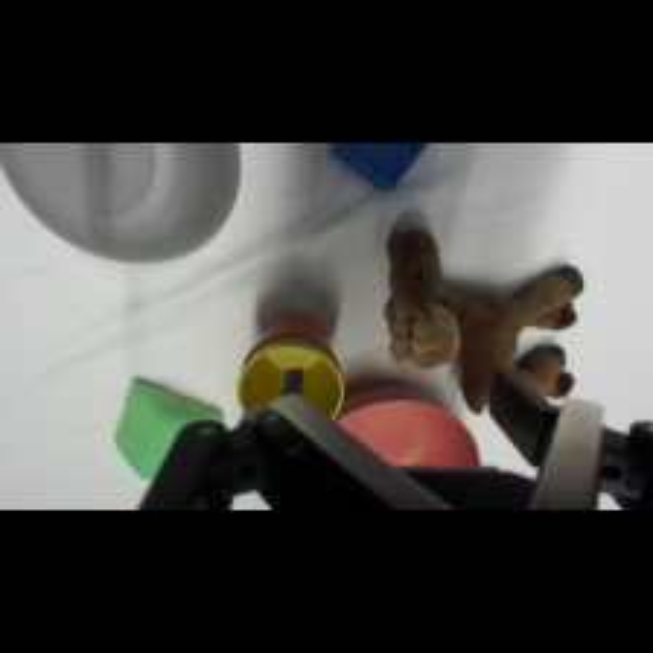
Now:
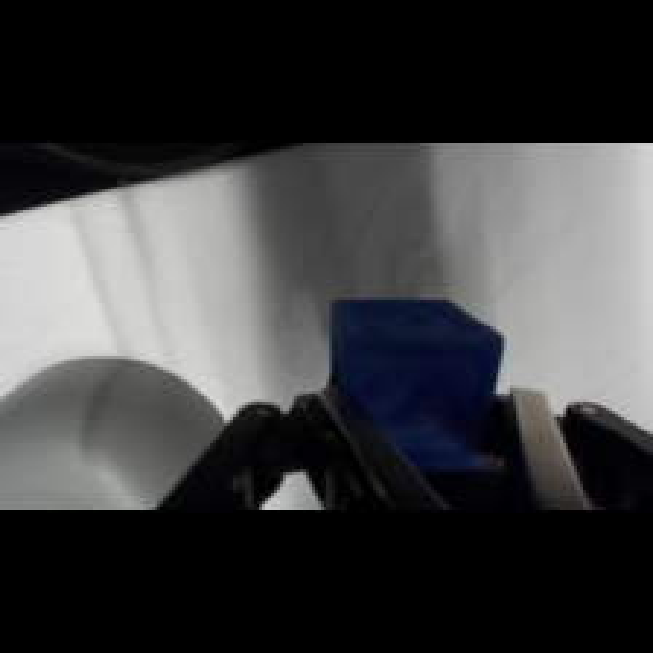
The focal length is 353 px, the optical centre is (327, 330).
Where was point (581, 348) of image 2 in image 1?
[503, 185]
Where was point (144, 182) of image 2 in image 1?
out of view
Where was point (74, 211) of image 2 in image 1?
out of view
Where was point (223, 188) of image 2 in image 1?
out of view
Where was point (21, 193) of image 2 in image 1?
out of view
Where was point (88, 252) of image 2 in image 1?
out of view
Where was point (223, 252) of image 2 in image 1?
out of view
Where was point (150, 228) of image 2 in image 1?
out of view
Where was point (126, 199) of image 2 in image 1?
out of view
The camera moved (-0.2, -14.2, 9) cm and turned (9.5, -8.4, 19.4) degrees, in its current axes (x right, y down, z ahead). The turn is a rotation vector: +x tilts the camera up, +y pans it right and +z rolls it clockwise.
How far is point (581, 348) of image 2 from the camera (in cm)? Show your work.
Same point in image 1: (503, 185)
Lens distortion: small
Corrected for the turn = (503, 185) rotated by (-9.5, 8.4, -19.4) degrees = (506, 183)
Parallax in y = 183 - 348 = -165 px
Pixels from centre = 183 - 330 = -147 px
Depth = (focal length * move down - pixels from centre * move ahead) / parallax = (353 * (-14.2) - (-147) * 9) / (-165) = (-5012.6 - (-1323)) / (-165) = -3689.6 / (-165) = 22.4 cm
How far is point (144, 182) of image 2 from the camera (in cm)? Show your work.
Same point in image 1: out of view, so can't triangulate
Estimated depth: about 20.2 cm
